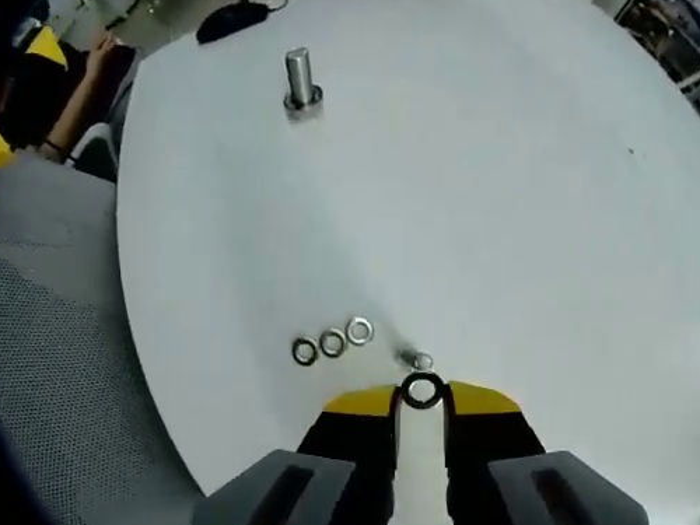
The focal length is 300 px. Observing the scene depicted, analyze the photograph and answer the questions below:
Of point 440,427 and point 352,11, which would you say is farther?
point 352,11

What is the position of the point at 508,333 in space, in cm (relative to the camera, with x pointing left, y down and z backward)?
(-11.4, 5.4, -19.1)

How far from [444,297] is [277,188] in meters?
0.15

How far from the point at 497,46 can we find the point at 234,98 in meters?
0.34

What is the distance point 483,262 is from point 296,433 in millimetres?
186

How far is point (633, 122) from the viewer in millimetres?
253

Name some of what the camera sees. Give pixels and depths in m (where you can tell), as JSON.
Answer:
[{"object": "bench", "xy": [529, 157], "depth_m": 0.231}, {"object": "washer", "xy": [422, 392]}, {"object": "upright stud", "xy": [301, 77], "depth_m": 0.208}]

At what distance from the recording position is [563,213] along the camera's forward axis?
0.21 m

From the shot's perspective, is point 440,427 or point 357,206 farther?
point 357,206

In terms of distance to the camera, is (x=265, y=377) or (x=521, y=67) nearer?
(x=265, y=377)

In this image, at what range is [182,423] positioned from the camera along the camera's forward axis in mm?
183

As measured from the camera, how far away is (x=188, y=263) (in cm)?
21.7

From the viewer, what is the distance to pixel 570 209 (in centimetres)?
21.6

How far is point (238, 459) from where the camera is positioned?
175 millimetres

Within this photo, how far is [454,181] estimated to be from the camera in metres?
0.23

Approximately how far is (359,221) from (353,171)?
44 mm

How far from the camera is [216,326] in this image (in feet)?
0.66

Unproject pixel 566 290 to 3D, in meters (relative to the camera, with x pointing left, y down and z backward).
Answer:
(-0.175, 0.025, -0.196)
